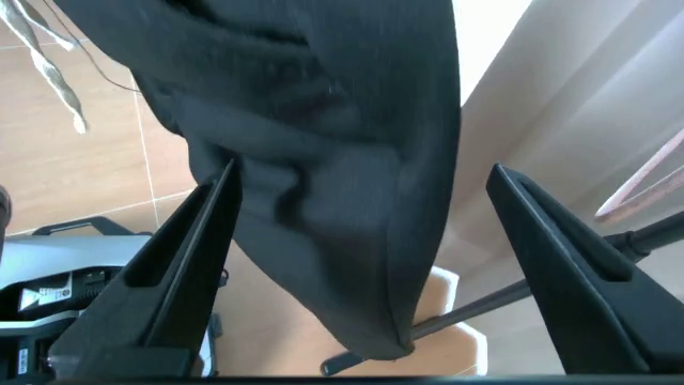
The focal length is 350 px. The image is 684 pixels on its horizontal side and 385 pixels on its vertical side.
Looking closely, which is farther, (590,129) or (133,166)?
(133,166)

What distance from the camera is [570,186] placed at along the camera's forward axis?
1.971 feet

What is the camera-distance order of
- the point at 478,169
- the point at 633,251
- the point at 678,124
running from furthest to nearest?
the point at 478,169 → the point at 678,124 → the point at 633,251

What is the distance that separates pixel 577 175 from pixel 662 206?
0.422 feet

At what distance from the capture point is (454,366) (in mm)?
999

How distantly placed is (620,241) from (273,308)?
893 millimetres

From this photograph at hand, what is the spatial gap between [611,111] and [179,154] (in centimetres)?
114.3

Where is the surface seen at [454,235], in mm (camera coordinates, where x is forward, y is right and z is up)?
(982, 332, -125)

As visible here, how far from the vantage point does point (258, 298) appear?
40.04 inches

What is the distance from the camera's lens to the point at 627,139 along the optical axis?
1.607 feet

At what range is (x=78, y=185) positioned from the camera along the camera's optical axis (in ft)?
3.416

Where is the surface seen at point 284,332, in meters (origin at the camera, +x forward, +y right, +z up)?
(0.994, -0.156, -0.405)

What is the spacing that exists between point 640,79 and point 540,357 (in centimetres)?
62.1

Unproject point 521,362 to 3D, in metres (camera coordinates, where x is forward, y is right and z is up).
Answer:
(0.835, 0.448, -0.417)

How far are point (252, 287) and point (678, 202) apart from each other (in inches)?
37.53

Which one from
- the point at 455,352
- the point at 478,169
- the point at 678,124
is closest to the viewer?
the point at 678,124

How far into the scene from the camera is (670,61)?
1.369 ft

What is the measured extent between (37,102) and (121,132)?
11.81 inches

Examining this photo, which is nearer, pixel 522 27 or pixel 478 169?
pixel 522 27

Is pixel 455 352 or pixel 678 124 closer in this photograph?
pixel 678 124

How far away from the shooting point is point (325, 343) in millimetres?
999

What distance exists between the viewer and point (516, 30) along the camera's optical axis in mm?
588

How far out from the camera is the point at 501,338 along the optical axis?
2.969 feet
